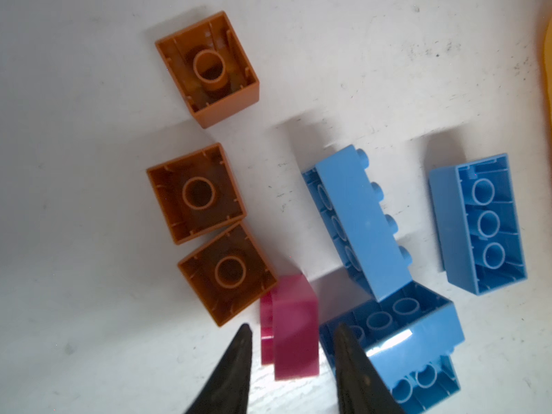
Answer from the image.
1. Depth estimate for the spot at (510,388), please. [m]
0.142
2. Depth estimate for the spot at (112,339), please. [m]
0.123
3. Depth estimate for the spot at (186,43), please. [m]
0.101
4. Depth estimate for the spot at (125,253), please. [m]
0.122
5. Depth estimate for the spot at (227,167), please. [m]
0.100
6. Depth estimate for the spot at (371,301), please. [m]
0.130
